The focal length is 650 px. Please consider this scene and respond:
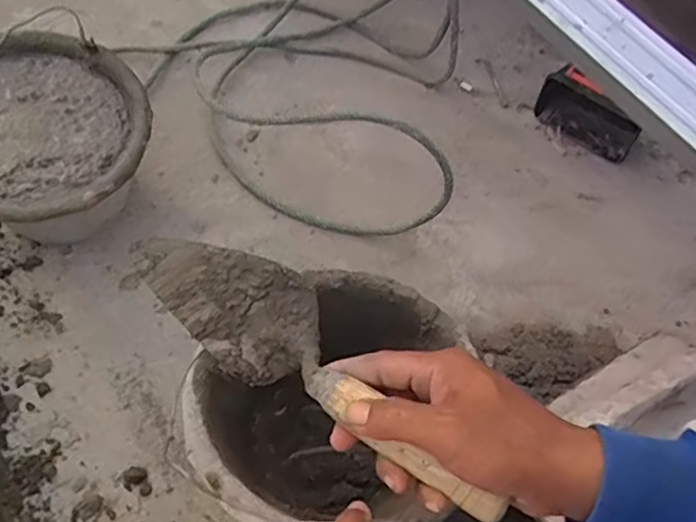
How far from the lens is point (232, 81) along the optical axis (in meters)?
0.934

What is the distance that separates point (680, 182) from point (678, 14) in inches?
9.40

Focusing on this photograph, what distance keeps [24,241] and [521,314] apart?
61.1 cm

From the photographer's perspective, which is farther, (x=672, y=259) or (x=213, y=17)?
(x=213, y=17)

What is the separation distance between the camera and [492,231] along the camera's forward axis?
823 millimetres

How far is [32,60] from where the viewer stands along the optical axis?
0.750 metres

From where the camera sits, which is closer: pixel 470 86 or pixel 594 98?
pixel 594 98

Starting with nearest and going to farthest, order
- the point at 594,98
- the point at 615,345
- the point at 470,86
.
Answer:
1. the point at 615,345
2. the point at 594,98
3. the point at 470,86

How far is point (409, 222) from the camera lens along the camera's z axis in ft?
2.551

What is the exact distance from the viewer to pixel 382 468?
1.262 feet

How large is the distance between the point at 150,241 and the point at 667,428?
52.8 centimetres

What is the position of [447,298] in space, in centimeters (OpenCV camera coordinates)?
(11.9, 4.4, 77.3)

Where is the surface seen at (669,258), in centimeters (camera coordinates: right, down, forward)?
(40.8, -0.4, 81.4)

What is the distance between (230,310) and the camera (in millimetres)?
443

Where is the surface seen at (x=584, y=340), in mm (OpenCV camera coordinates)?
(276, 93, 750)

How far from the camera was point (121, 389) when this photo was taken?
0.720 meters

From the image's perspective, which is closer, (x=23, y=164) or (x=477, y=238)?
(x=23, y=164)

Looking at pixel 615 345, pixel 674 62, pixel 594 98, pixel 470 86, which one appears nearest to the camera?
pixel 674 62

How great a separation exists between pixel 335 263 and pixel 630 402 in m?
0.367

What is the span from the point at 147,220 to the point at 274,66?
29.4 cm

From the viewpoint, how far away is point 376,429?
35.8 centimetres

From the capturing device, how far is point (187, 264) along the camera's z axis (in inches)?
17.38

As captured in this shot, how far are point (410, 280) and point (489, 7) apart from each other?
1.399 feet
